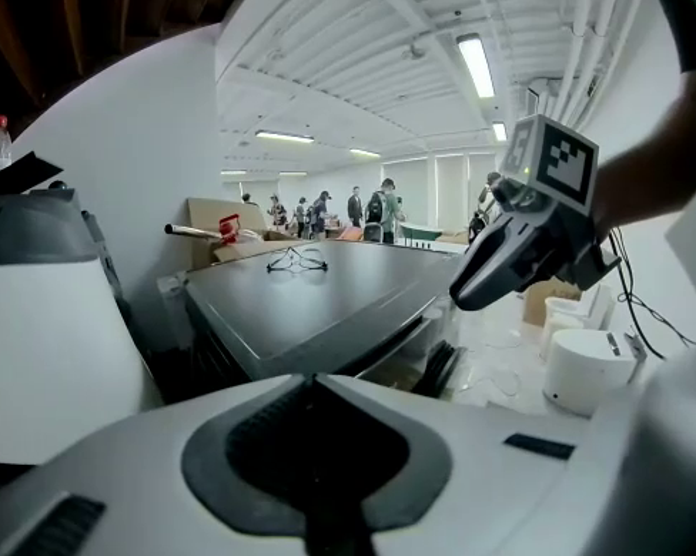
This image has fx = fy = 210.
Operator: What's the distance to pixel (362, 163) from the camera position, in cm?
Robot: 538.7
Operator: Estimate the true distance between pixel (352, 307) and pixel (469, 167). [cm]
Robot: 640.5
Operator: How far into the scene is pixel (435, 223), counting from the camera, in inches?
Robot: 222.3
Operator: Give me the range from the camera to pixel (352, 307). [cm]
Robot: 30.0
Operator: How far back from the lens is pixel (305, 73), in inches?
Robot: 75.4
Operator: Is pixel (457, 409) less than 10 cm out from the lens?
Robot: yes
